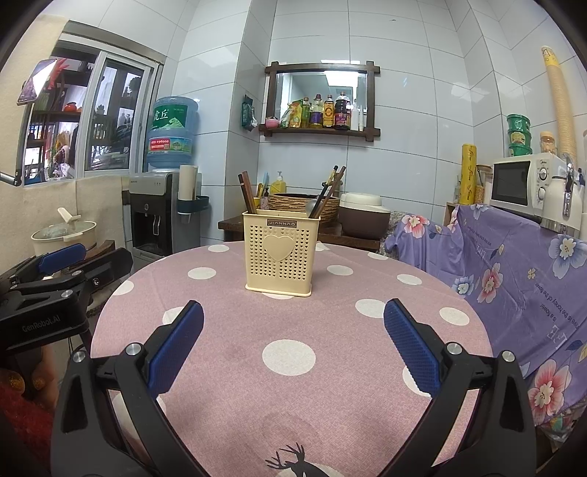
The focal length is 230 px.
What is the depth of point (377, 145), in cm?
125.6
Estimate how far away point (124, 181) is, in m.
0.947
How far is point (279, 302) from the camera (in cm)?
40.4
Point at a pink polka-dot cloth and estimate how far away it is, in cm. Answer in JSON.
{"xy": [276, 373], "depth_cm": 23.6}
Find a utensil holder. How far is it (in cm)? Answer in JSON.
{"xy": [280, 239], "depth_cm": 40.8}
